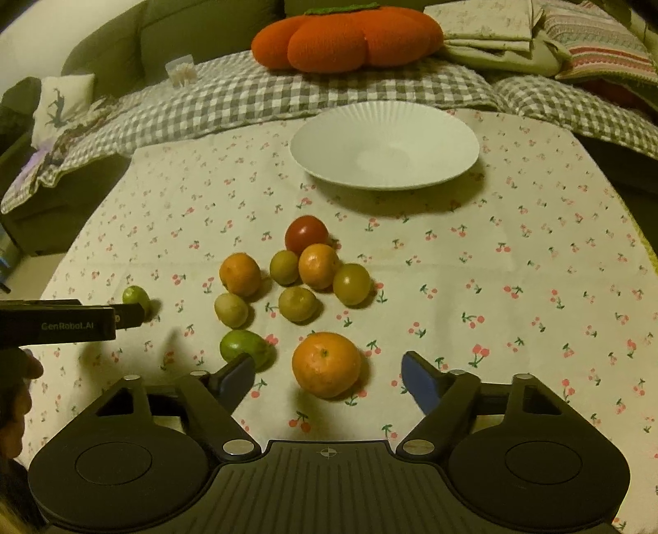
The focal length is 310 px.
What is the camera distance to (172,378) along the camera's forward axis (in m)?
0.212

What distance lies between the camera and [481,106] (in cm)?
37.0

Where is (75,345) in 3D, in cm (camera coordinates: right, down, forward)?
(-27.7, 6.7, 24.4)

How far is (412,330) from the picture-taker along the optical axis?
8.31 inches

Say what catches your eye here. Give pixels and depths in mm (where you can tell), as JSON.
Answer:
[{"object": "large orange", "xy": [326, 364], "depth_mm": 175}, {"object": "grey checked blanket", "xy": [255, 95], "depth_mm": 440}, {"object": "green fruit", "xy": [244, 348]}, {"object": "orange pumpkin cushion", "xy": [348, 39], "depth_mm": 357}, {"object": "empty white plate", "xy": [384, 149], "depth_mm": 352}, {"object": "red tomato", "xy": [306, 233], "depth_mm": 248}]

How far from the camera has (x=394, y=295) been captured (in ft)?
0.757

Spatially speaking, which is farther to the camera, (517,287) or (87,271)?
(87,271)

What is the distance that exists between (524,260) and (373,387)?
0.565 ft

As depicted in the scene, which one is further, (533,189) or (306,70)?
(306,70)

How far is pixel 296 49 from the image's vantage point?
37.4cm

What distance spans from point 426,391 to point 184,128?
571mm

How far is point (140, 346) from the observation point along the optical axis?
0.235 metres

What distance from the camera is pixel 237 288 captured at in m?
0.232

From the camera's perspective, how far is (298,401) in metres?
0.192

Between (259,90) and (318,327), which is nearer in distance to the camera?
(318,327)

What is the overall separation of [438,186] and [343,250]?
132 mm

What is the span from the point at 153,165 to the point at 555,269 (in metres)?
0.604

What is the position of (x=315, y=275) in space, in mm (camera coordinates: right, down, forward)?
(-11, -6, 228)
